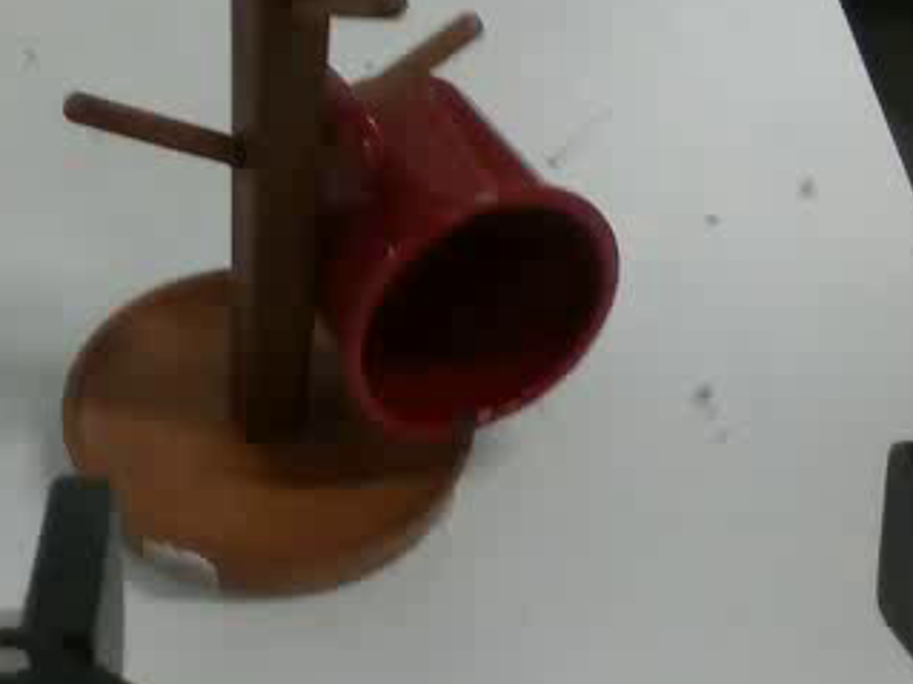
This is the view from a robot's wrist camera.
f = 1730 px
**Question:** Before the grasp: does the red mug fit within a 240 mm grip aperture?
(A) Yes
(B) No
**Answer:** A

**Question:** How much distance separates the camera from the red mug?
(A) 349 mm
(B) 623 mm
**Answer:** B

